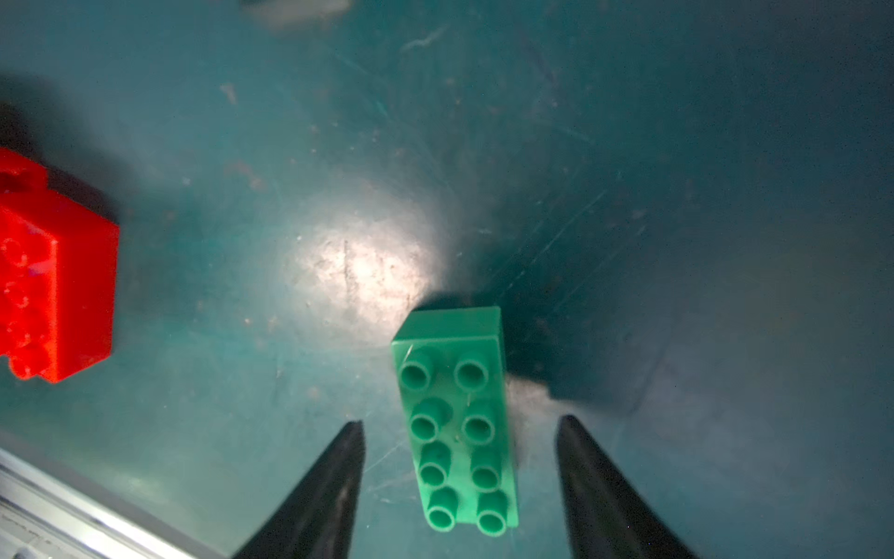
<question>Checking: how far is the mat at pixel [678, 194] from my camera right now? Use a full sentence.</question>
<answer>From the lens, the mat is about 8.5 cm away.</answer>
<question>Teleop here, how wide is the green brick so I can set the jaws? Use a full sentence.</question>
<answer>The green brick measures 3.0 cm across.</answer>
<question>How long is the green brick, as best you can tell? Use a full sentence.</question>
<answer>Tip to tip, the green brick measures about 6.6 cm.</answer>
